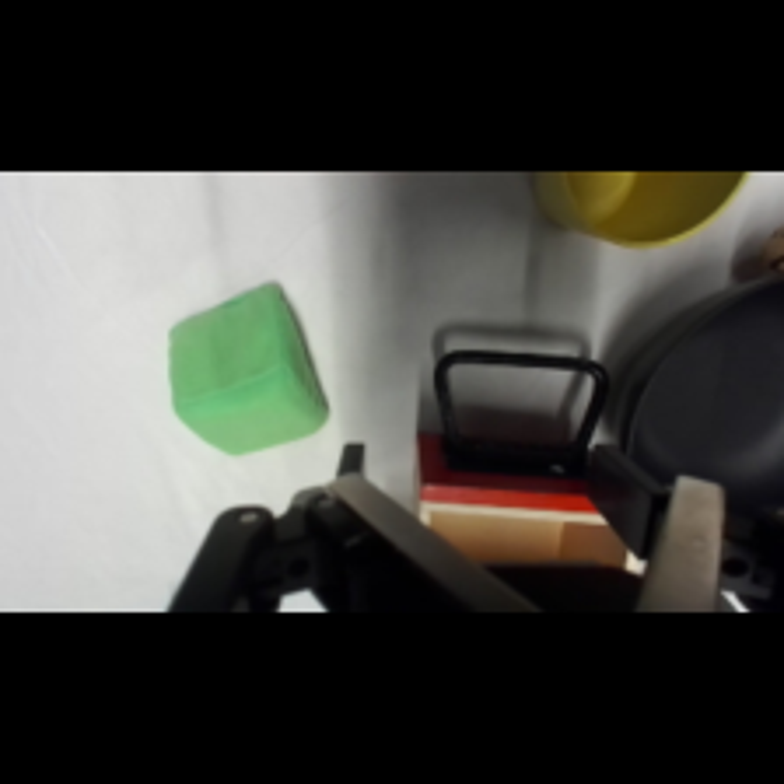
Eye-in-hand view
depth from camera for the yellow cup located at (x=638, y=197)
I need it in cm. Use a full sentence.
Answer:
Relative to the camera, the yellow cup located at (x=638, y=197) sits at a depth of 24.1 cm.
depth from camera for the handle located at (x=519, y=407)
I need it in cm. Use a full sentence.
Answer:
Relative to the camera, the handle located at (x=519, y=407) sits at a depth of 29.4 cm.
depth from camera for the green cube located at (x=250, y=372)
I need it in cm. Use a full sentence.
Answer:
Relative to the camera, the green cube located at (x=250, y=372) sits at a depth of 24.8 cm.
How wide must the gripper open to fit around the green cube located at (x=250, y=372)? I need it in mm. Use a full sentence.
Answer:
The green cube located at (x=250, y=372) is approximately 87 mm in width.
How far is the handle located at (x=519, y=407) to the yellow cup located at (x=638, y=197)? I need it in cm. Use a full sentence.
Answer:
The estimated distance from the yellow cup located at (x=638, y=197) to the handle located at (x=519, y=407) is 14.2 cm.
